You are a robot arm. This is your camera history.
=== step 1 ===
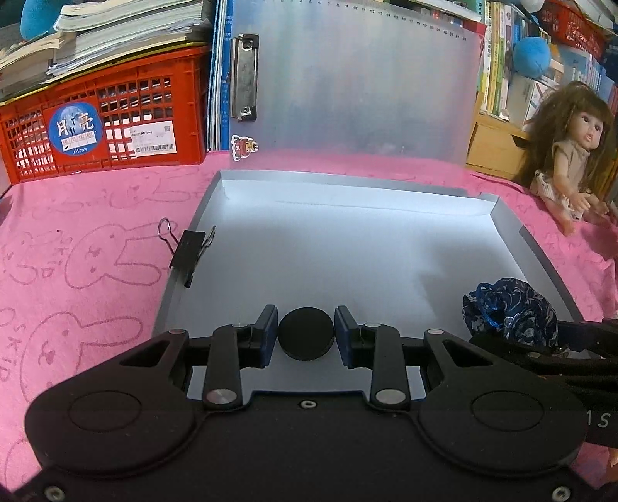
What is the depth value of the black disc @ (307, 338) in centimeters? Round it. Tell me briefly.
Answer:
Depth: 16 centimetres.
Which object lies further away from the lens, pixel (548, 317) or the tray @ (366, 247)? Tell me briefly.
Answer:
Farther: the tray @ (366, 247)
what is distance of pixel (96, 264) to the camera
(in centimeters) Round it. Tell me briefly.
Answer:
That's 19 centimetres.
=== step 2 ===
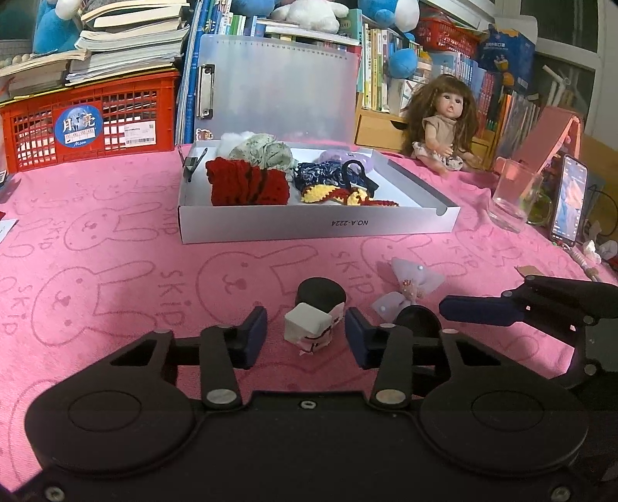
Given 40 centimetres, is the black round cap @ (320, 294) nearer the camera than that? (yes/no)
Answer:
Yes
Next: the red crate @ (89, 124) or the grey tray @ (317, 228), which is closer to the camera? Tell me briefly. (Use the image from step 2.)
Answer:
It's the grey tray.
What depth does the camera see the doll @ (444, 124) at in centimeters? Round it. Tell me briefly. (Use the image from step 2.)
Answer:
Approximately 56 centimetres.
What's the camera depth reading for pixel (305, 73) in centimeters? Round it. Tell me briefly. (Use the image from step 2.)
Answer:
The camera is 49 centimetres from pixel (305, 73).
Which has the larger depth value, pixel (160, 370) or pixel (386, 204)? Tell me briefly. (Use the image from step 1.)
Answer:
I think pixel (386, 204).
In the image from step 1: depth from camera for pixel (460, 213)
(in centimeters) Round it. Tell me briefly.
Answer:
Depth: 28 centimetres.
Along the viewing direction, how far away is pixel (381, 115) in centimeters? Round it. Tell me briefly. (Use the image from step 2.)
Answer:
About 60 centimetres.
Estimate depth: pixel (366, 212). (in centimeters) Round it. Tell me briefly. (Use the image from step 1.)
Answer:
Close to 26 centimetres.
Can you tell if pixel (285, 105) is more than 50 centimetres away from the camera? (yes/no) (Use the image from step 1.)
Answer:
No
